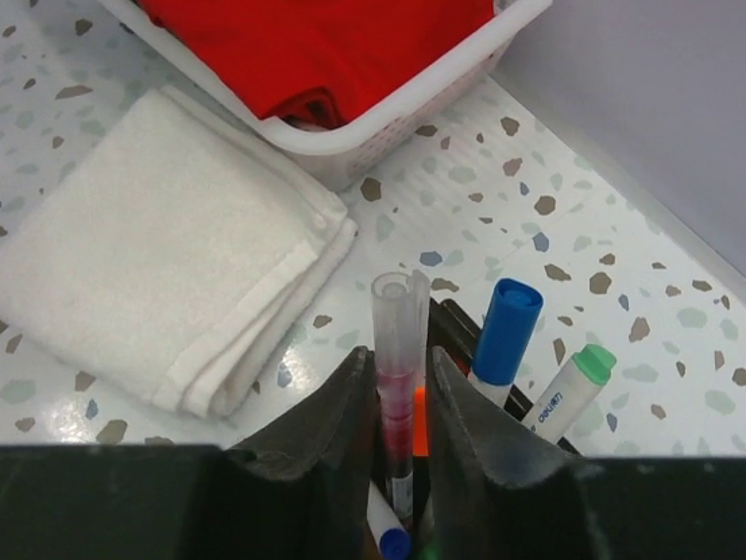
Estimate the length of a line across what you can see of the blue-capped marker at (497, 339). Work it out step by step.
True span ≈ 1.4 cm
Edges: (481, 333), (525, 350)
Apparent span = √((525 − 481)² + (350 − 333)²) = 47 px
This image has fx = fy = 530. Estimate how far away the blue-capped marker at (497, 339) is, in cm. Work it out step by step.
Distance from the camera = focal length × true span / apparent span = 530 × 1.4 / 47 = 15.8 cm
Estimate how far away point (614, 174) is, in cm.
41.0
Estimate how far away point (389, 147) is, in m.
0.387
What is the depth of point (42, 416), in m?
0.315
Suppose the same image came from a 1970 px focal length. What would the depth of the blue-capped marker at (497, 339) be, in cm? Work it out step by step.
Distance from the camera = focal length × true span / apparent span = 1970 × 1.4 / 47 = 58.7 cm
